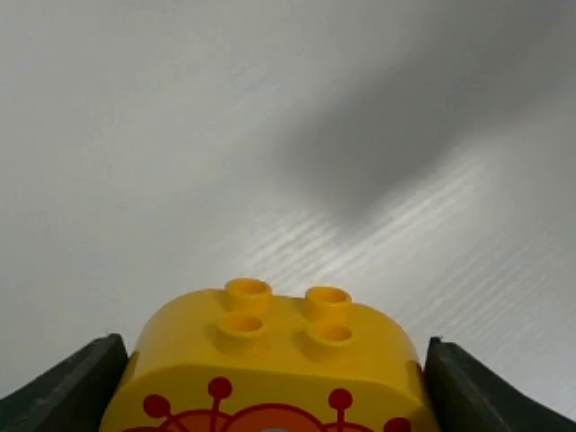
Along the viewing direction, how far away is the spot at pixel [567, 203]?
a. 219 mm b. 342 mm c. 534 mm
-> b
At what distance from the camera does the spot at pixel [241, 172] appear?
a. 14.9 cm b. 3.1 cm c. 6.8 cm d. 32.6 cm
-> d
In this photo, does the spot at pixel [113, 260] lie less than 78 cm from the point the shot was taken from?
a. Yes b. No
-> a
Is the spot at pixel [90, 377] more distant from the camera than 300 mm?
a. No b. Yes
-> a
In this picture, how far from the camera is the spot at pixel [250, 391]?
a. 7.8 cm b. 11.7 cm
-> b
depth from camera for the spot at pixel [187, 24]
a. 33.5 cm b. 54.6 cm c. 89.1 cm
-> a
